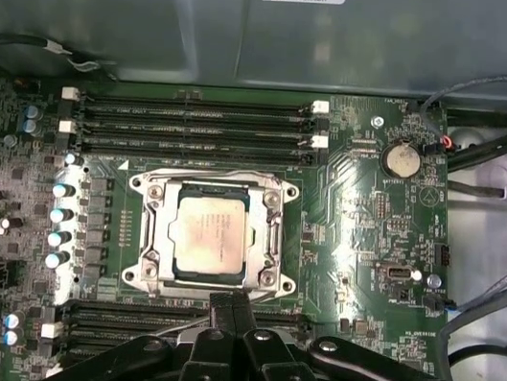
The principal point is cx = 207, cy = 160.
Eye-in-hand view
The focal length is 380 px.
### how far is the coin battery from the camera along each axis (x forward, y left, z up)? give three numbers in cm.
22.7, -11.7, 0.0

